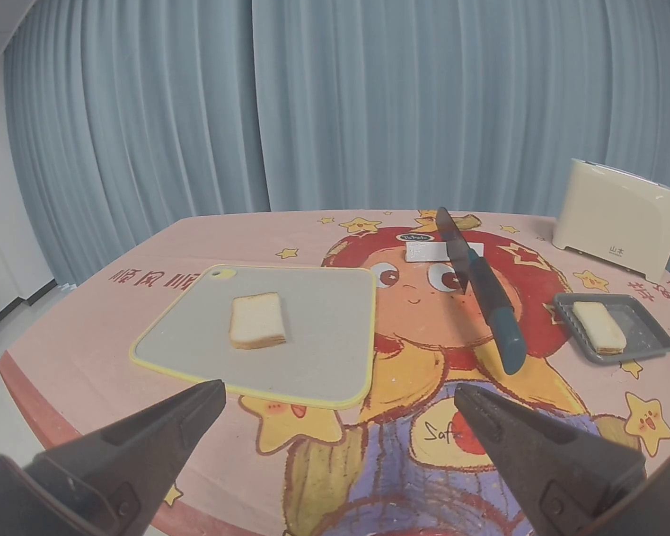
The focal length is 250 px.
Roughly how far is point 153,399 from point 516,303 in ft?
1.274

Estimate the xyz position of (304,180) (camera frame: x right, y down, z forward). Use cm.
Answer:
(-13.3, -38.3, 104.1)

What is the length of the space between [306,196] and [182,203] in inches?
29.35

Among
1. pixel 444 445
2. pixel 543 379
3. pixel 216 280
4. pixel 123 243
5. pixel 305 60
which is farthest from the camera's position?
pixel 123 243

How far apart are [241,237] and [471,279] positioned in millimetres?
417

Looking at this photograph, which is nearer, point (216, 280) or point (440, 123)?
point (216, 280)

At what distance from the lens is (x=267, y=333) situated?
8.92 inches

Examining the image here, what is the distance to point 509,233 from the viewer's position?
41.8 centimetres

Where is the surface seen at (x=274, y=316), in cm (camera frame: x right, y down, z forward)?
(-6.3, 5.0, 25.0)

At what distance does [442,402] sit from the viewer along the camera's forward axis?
16.3 cm

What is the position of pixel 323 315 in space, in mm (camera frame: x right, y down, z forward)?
(-12, 50, 258)

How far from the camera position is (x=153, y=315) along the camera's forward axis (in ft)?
0.901

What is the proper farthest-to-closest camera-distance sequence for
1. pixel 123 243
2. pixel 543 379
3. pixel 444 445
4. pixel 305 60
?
1. pixel 123 243
2. pixel 305 60
3. pixel 543 379
4. pixel 444 445

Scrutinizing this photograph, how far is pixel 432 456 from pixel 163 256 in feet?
1.731

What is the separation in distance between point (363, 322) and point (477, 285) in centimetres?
11.5

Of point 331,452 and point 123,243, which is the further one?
point 123,243

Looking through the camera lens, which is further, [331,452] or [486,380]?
[486,380]

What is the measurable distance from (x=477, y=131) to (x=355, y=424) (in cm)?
107.8

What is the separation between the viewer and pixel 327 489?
11.9cm

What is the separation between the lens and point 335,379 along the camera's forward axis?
0.189 meters

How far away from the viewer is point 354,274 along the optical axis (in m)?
0.323

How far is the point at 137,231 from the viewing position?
134.2 cm

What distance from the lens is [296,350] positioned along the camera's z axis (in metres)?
0.219
